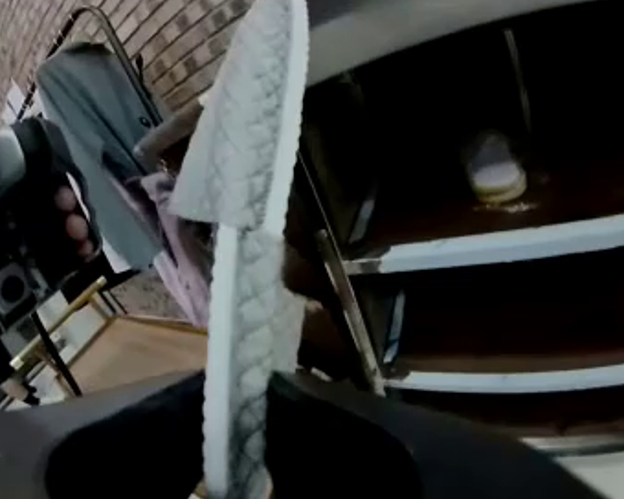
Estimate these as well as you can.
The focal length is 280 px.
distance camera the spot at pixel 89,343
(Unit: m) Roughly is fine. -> 0.65
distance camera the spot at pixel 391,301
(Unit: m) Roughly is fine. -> 0.69
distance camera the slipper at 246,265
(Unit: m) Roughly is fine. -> 0.09
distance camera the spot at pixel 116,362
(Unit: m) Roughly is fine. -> 0.55
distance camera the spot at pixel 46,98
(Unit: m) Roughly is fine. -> 0.35
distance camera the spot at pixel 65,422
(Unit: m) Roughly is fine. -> 0.04
